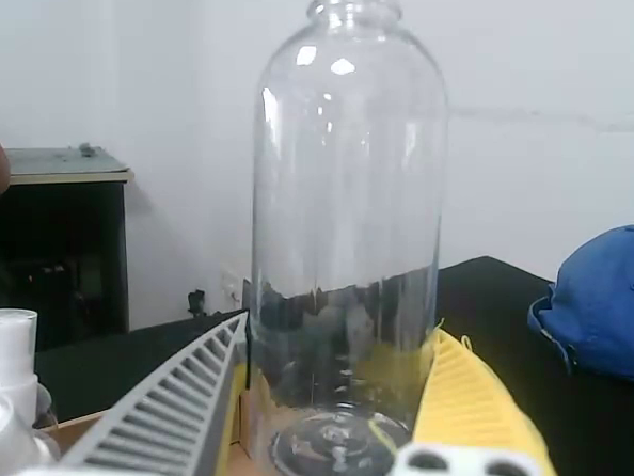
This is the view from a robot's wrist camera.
Which is closer: pixel column 392, row 228, pixel column 222, row 192? -> Looks like pixel column 392, row 228.
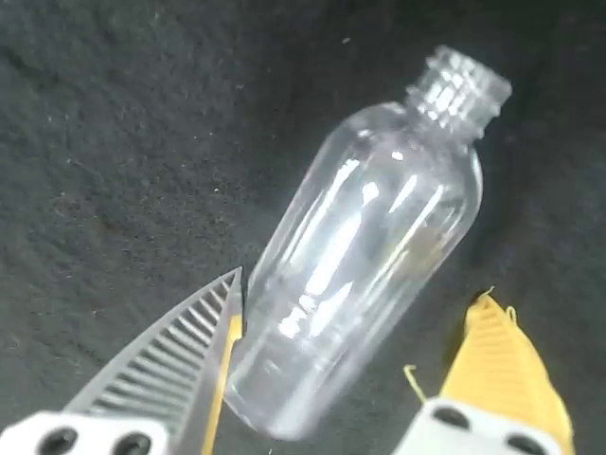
Which is closer: pixel column 469, row 290, pixel column 14, row 384? -> Looks like pixel column 469, row 290.
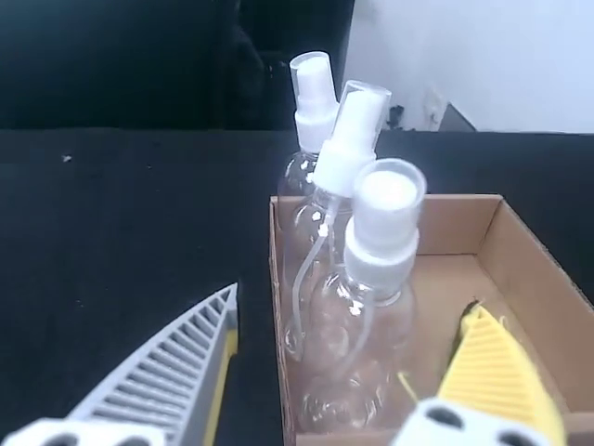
Which is closer: pixel column 133, row 178, pixel column 417, row 80? -> Looks like pixel column 133, row 178.
